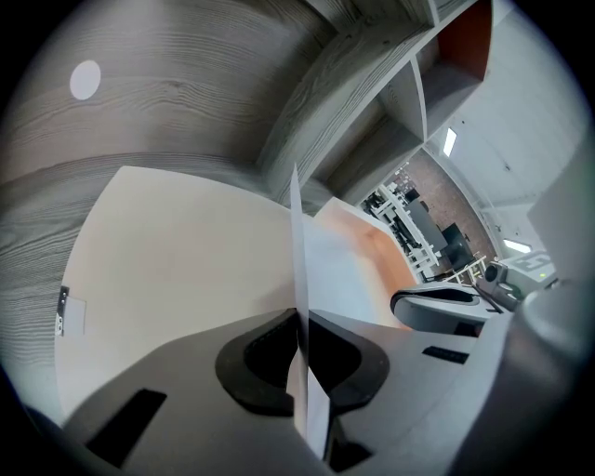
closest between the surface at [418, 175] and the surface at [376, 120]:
The surface at [376, 120].
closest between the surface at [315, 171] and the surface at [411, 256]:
The surface at [315, 171].
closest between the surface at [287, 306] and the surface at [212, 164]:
The surface at [287, 306].
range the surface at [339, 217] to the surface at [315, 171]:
20 cm.
